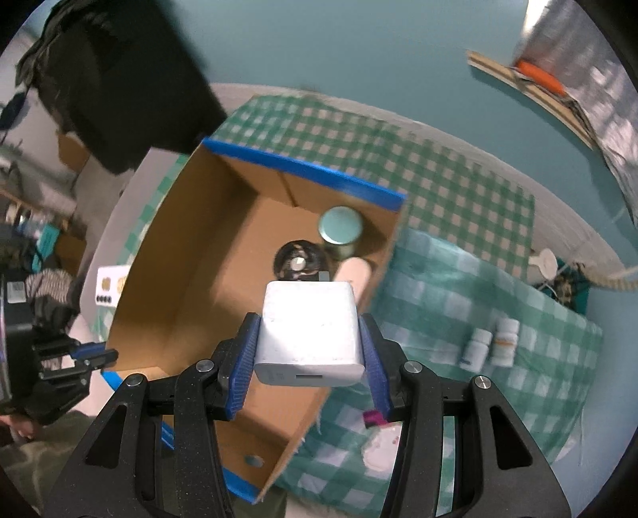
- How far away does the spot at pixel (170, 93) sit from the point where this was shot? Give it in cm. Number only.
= 71.8
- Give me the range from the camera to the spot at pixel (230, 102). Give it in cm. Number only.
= 95.7
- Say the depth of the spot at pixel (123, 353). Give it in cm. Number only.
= 21.7
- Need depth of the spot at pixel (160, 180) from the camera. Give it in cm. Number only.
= 37.3
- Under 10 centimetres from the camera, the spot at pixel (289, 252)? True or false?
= False
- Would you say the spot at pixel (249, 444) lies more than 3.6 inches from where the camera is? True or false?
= True
